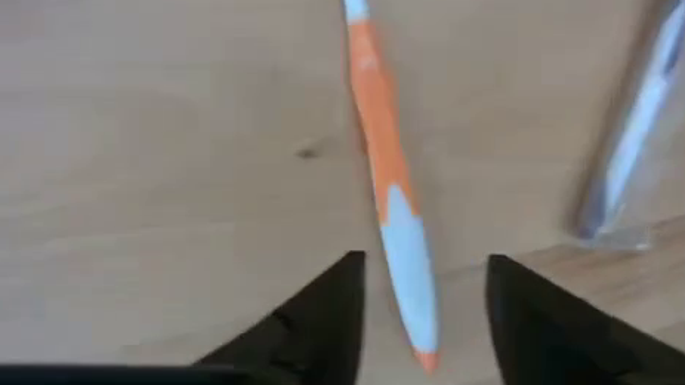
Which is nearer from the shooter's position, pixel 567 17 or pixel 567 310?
pixel 567 310

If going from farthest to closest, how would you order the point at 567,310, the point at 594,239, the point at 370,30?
the point at 594,239 > the point at 370,30 > the point at 567,310

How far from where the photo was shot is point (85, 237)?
0.15 meters

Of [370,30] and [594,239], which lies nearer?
[370,30]

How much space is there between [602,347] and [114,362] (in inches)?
5.96

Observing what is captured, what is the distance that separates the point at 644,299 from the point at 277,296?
0.14 metres

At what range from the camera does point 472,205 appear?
164mm

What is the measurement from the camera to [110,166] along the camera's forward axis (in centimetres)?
14.6

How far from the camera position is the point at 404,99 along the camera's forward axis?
153mm

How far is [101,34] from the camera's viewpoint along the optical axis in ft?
0.45

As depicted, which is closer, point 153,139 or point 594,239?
point 153,139

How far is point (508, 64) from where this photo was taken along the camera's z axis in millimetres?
154

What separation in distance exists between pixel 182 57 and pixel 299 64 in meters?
0.03

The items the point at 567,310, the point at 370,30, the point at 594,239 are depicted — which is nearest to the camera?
the point at 567,310

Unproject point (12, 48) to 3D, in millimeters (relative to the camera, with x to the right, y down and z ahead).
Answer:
(-89, -39, 136)

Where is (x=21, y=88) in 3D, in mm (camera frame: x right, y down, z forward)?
(-89, -29, 139)

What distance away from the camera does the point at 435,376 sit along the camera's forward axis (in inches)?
7.05

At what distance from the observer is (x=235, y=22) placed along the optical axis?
0.464ft

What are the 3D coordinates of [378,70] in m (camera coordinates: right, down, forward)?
(0.011, -0.037, 0.146)

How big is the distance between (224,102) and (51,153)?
0.167ft

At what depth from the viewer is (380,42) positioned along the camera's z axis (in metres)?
0.15

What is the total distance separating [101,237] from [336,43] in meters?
0.09
